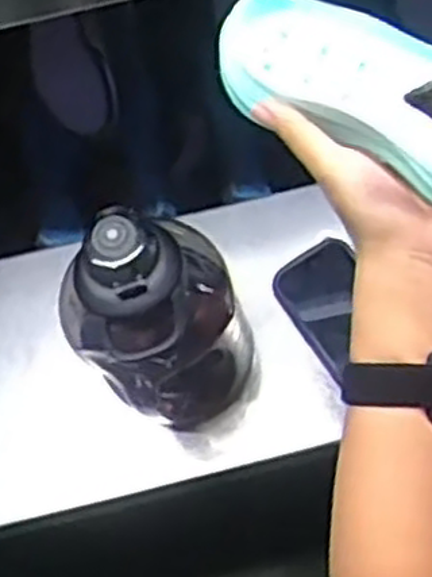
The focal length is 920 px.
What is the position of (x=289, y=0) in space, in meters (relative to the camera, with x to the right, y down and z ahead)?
(0.041, -0.159, 0.502)

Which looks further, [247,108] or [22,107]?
[22,107]

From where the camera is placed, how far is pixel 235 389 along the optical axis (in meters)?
0.80

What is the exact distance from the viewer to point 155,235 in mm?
654

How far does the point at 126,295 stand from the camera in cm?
63.3

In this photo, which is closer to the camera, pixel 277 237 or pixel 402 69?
pixel 402 69

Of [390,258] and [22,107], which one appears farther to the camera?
[22,107]

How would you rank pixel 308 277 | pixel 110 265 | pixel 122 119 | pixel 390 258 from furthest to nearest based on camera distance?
pixel 122 119, pixel 308 277, pixel 110 265, pixel 390 258

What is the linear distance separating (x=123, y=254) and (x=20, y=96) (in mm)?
403

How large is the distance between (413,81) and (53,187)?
0.61 metres

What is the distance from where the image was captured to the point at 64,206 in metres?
1.04

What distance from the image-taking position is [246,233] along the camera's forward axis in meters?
0.86

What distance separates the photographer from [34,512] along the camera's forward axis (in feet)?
2.63

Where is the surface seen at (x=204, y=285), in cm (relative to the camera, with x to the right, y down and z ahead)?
(-0.8, -0.3, 70.8)

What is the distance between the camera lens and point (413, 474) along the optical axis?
1.474 ft

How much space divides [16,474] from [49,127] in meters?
0.37

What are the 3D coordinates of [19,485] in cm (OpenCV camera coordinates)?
(-16.6, 16.7, 81.9)

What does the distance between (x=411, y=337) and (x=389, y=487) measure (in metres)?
0.07

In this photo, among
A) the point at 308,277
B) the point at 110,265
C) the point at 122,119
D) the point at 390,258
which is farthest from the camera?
the point at 122,119

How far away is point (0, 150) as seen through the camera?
39.69 inches

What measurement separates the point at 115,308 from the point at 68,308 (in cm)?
8.9

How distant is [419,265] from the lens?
0.46m

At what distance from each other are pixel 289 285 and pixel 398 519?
403 millimetres
